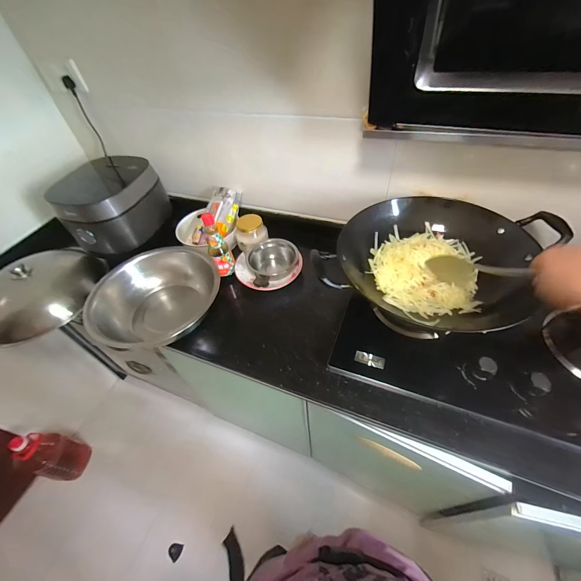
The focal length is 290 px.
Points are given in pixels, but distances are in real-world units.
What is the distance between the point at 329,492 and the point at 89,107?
1.657m

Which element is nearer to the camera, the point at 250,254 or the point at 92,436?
the point at 250,254

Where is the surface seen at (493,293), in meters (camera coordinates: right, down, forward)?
(0.454, 0.008, 0.645)

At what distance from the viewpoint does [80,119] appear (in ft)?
3.491

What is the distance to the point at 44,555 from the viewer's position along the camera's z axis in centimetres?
114.9

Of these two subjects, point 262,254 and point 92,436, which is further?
point 92,436

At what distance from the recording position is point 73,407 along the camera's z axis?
139.6 centimetres

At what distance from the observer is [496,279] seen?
2.109ft

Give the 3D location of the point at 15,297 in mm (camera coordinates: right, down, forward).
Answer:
(-837, 23, 877)

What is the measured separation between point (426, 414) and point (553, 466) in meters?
0.210

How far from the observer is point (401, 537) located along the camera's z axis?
3.506ft

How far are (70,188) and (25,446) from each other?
39.13 inches

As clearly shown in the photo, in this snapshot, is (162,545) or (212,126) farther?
(162,545)

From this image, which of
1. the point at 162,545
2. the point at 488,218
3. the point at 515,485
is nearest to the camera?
the point at 515,485

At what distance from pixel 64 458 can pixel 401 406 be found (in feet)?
4.709

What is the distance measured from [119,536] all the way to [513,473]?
60.59 inches

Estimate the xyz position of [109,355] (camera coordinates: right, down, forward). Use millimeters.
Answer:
(-926, 332, 1472)

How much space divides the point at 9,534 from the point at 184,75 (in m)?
1.817

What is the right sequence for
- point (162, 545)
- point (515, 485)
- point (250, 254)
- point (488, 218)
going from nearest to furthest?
point (515, 485)
point (488, 218)
point (250, 254)
point (162, 545)

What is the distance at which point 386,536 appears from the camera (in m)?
1.074

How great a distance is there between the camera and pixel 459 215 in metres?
0.742

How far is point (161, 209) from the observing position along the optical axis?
1.017 metres

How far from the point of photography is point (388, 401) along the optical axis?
629 millimetres
